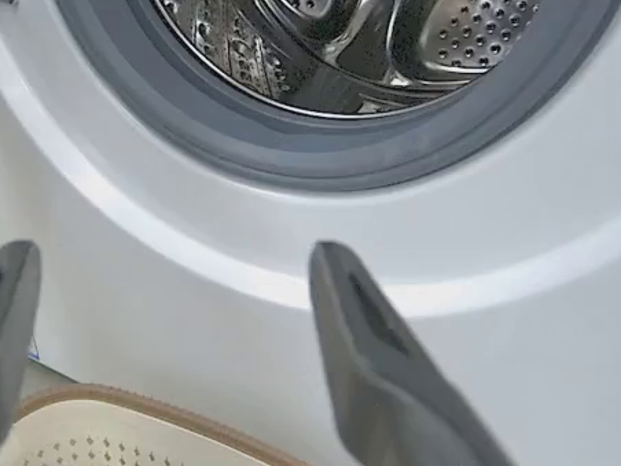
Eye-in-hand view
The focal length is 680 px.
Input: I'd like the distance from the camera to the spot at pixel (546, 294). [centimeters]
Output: 39.1
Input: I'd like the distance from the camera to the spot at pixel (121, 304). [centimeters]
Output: 54.5
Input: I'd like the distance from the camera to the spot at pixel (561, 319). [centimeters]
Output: 39.6
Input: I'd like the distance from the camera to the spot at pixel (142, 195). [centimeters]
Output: 49.5
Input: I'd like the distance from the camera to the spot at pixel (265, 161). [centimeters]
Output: 44.0
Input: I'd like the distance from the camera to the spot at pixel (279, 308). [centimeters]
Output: 47.5
